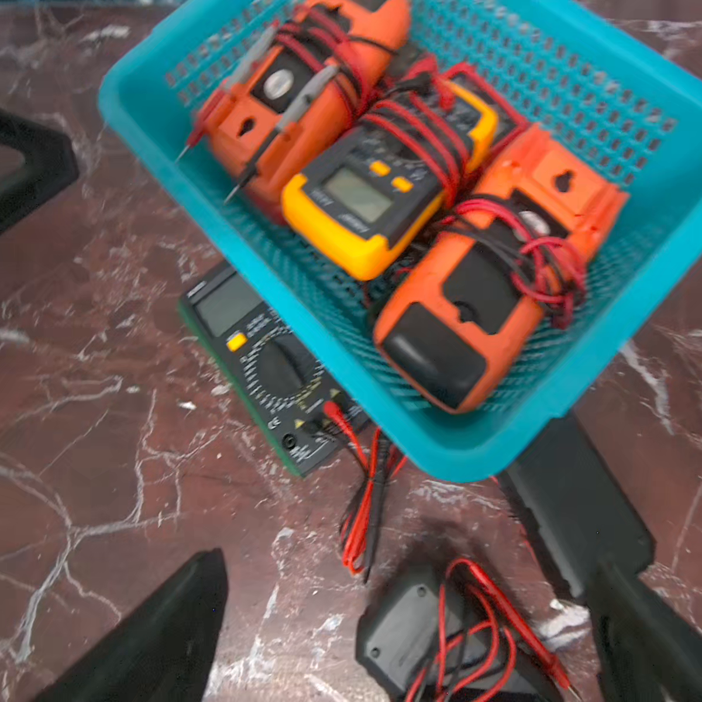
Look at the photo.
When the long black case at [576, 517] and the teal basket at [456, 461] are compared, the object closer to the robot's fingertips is the teal basket.
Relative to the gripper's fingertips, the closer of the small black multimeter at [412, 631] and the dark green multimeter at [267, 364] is the small black multimeter.
